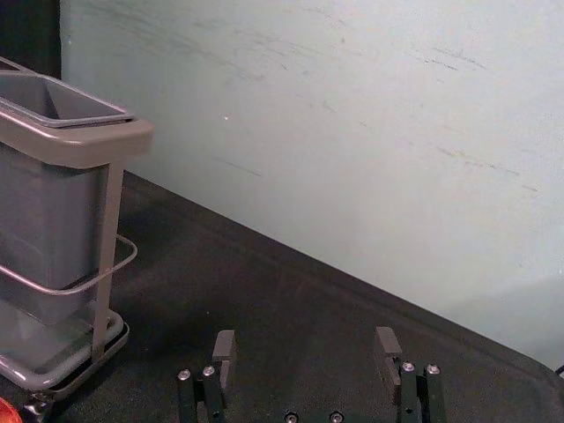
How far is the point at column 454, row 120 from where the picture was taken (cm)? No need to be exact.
Approximately 60 centimetres
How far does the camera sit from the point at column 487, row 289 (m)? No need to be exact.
Approximately 0.69 metres
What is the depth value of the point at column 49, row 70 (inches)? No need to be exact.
Approximately 30 inches
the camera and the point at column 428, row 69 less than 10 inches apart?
Nope
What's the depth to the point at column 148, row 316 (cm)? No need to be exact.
Approximately 27 centimetres
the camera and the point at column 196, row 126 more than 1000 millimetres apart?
Nope
